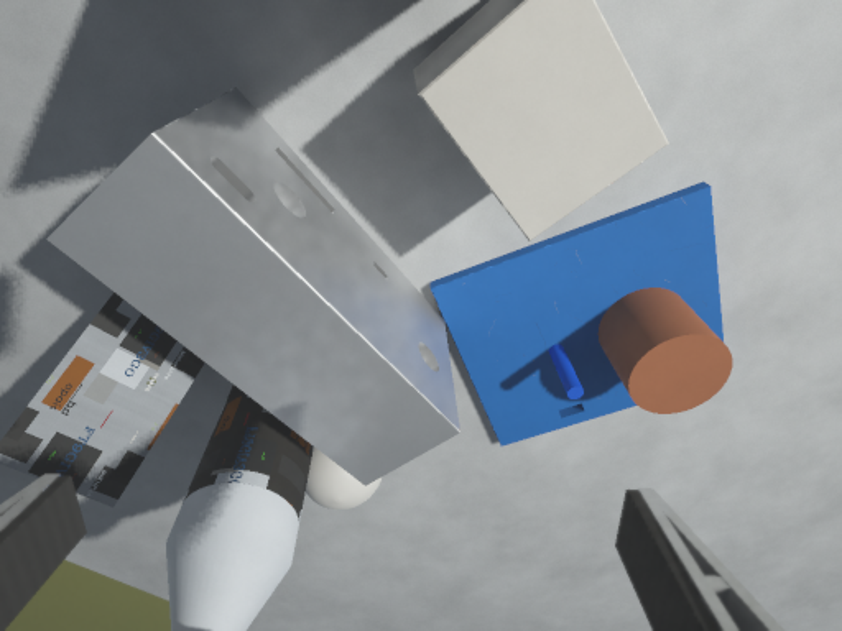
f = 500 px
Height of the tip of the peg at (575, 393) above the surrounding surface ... 0.041 metres
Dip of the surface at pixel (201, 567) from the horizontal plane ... 66 deg
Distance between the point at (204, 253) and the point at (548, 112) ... 0.132 metres
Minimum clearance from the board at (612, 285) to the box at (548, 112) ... 0.039 metres
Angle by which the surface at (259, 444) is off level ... 90 deg
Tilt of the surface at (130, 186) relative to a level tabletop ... 0 deg
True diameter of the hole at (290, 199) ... 0.019 metres
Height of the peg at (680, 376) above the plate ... 0.049 metres
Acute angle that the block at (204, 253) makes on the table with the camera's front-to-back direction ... 34 deg
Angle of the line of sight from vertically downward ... 32 deg
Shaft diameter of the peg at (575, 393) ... 0.009 metres
